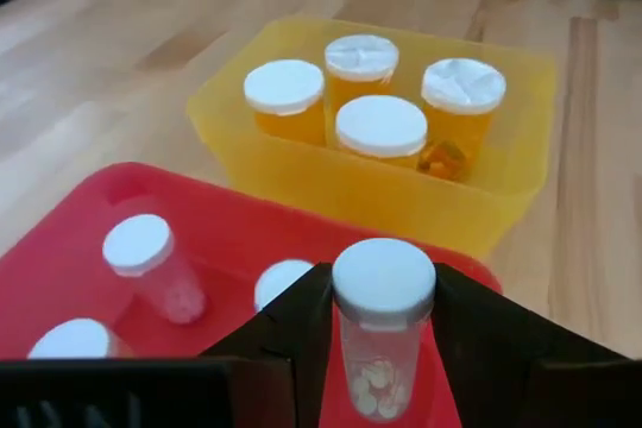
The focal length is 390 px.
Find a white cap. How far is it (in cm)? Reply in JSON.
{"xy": [381, 123], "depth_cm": 19.1}
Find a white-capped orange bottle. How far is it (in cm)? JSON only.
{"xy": [463, 83], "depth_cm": 21.2}
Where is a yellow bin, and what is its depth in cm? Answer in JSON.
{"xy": [457, 215], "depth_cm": 18.2}
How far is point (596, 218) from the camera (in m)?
0.242
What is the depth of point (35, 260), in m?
0.154
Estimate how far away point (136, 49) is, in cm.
37.7
